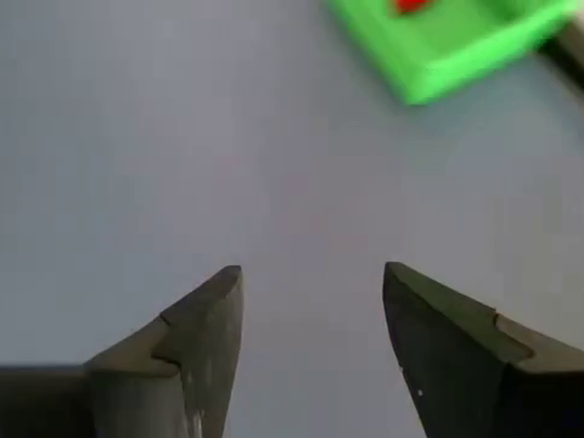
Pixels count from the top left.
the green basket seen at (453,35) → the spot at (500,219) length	141 millimeters
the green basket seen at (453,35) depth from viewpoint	292 millimeters
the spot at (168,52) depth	306 millimeters
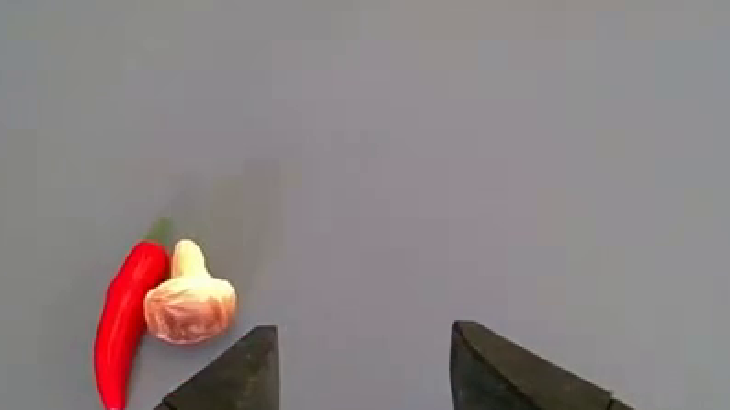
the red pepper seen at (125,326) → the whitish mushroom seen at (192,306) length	24 millimeters
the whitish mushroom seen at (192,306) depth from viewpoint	171 millimeters
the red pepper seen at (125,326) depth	176 millimeters
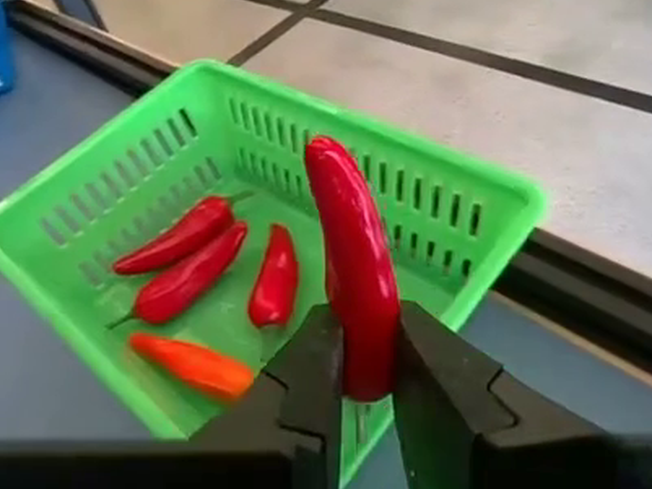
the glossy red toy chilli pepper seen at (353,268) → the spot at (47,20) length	374 millimeters
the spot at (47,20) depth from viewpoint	361 millimeters
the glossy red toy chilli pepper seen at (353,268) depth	92 millimeters
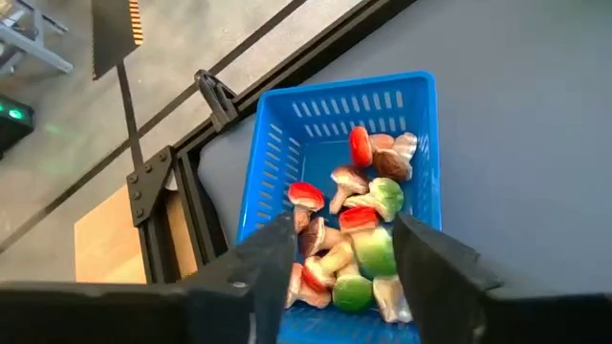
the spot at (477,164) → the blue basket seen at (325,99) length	108 millimeters
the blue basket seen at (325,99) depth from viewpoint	200 millimeters
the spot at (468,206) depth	197 millimeters
